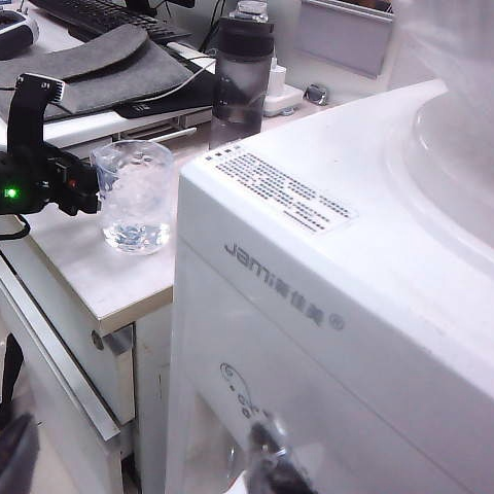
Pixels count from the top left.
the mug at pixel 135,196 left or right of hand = left
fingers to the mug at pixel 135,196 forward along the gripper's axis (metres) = 0.347
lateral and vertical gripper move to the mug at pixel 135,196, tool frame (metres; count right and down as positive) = -0.045, 0.114
